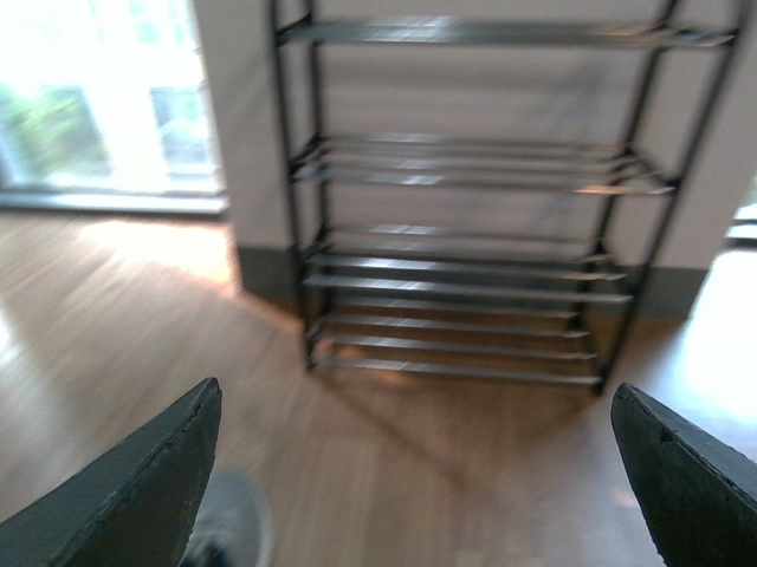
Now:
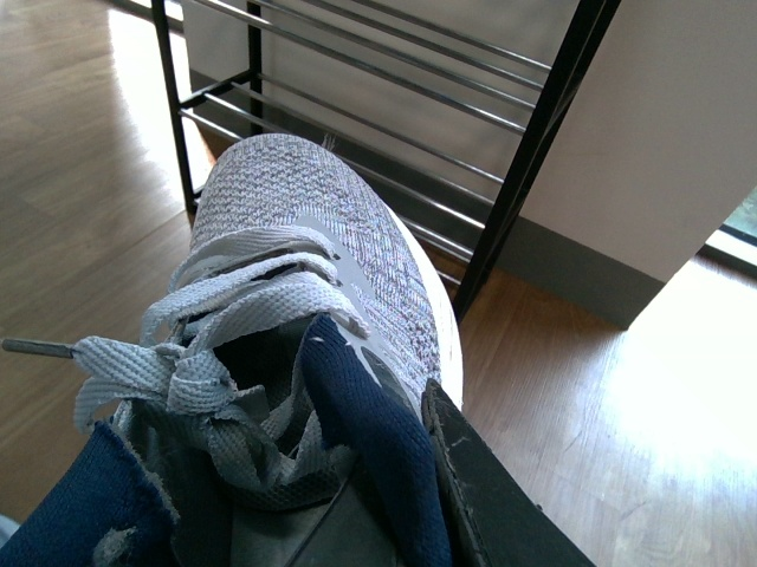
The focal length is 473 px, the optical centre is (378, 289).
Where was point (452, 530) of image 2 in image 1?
on the gripper
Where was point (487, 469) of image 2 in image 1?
on the gripper
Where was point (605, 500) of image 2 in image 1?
hidden
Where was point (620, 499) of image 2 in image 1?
hidden
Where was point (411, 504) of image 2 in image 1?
on the gripper
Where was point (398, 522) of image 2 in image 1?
on the gripper
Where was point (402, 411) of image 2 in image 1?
on the gripper
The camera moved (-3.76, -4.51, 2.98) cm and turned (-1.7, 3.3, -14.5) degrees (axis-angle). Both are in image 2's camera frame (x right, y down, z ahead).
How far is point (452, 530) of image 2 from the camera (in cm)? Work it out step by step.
In image 1: it moves with the camera, so can't triangulate
Depth by eye ~ 6.7 cm
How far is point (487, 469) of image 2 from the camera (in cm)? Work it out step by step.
In image 1: it moves with the camera, so can't triangulate
Depth by eye ~ 7.0 cm
